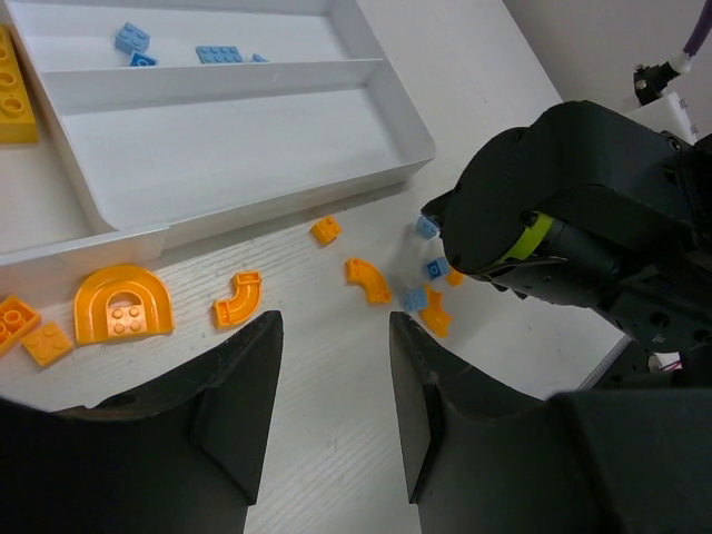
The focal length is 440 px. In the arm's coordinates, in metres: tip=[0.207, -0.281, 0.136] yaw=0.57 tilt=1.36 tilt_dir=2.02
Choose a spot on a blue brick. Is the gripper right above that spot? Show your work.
Blue brick: at (129, 39)
Spot straight below the gripper: (239, 386)
Error right in the image: about -0.102 m
Error up in the image: about 0.213 m
Image right, in the arm's axes = (cos(yaw), sin(yaw)) = (cos(0.57), sin(0.57)) = (0.842, 0.540)
Image up, in the arm's axes = (-sin(yaw), cos(yaw)) = (-0.540, 0.842)
Move = error right * image right + error up * image up = -0.102 * (0.842, 0.540) + 0.213 * (-0.540, 0.842) = (-0.201, 0.124) m
New position = tip + move = (0.207, -0.281) + (-0.201, 0.124) = (0.006, -0.157) m
Length of the move = sqrt((-0.201)^2 + 0.124^2) = 0.236 m
Lined up (within 0.02 m)? 0.236 >= 0.02, so no
